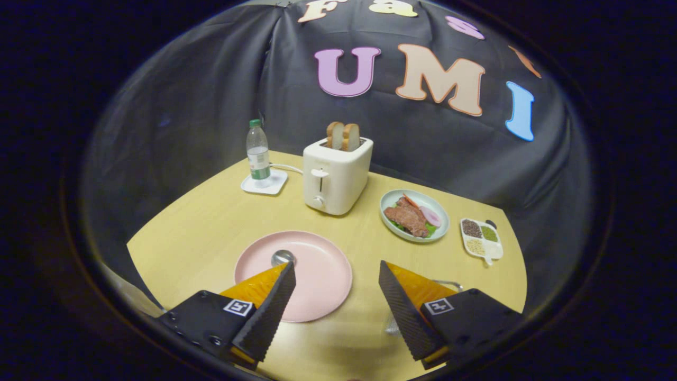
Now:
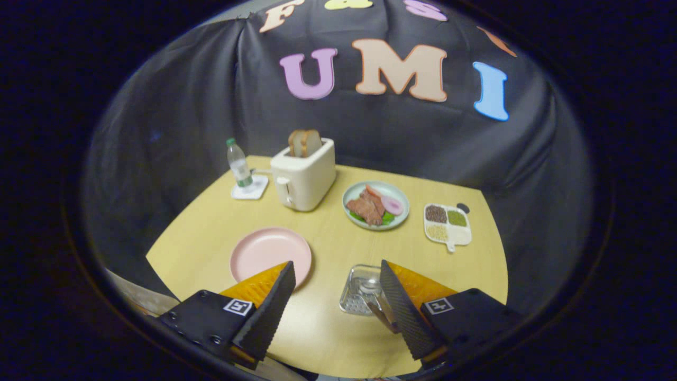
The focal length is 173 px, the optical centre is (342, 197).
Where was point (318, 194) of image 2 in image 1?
[352, 197]
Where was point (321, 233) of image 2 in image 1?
[356, 243]
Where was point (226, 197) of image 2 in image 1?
[235, 189]
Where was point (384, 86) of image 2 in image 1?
[425, 93]
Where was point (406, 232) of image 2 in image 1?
[447, 245]
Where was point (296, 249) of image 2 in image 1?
[328, 259]
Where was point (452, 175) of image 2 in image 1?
[477, 191]
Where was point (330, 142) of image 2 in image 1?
[369, 140]
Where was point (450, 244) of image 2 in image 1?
[487, 258]
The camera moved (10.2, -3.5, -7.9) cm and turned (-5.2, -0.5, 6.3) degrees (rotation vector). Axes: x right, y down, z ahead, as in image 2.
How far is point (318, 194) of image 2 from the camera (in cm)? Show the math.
Same point in image 1: (352, 197)
Lens distortion: small
Corrected for the turn = (352, 197) rotated by (5.2, 0.5, -6.3) degrees = (353, 180)
Disparity in x = 353 - 318 = 35 px
Pixels from centre = 353 - 342 = 11 px
Depth = (focal length × move right - pixels from centre × move ahead) / disparity = (173 × 10.2 - 11 × (-7.9)) / 35 = (1764.6 - (-86.9)) / 35 = 1851.5 / 35 = 52.9 cm
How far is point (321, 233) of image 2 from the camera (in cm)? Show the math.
Same point in image 1: (356, 243)
Lens distortion: too large to triangulate
Depth by eye ≈ 46.0 cm
